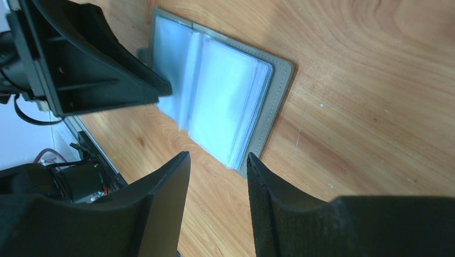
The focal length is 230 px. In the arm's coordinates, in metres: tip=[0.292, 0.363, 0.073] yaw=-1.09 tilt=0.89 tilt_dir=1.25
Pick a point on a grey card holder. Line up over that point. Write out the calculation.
Grey card holder: pixel (277, 80)
Going straight down, the gripper lands at: (257, 139)
Error right in the picture ≈ 0.016 m
Error up in the picture ≈ 0.048 m
Picture right, in the arm's axes = (cos(yaw), sin(yaw)) = (cos(-1.09), sin(-1.09)) = (0.462, -0.887)
Picture up, in the arm's axes = (-sin(yaw), cos(yaw)) = (0.887, 0.462)
Move = error right * picture right + error up * picture up = 0.016 * (0.462, -0.887) + 0.048 * (0.887, 0.462) = (0.050, 0.008) m
Target = tip + move = (0.292, 0.363) + (0.050, 0.008) = (0.342, 0.371) m
Distance to move = sqrt(0.050^2 + 0.008^2) = 0.051 m
Lined up already (within 0.02 m)? 0.051 >= 0.02, so no
